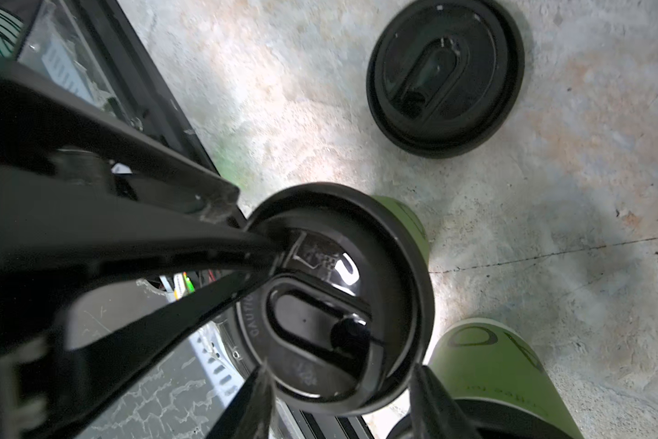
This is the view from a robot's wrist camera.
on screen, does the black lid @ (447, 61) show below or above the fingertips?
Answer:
above
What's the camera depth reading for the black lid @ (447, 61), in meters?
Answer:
0.171 metres
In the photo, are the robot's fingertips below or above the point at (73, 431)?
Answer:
above
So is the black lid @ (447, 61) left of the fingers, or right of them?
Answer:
right
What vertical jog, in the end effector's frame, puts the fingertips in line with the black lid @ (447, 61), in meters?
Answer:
up by 0.078 metres
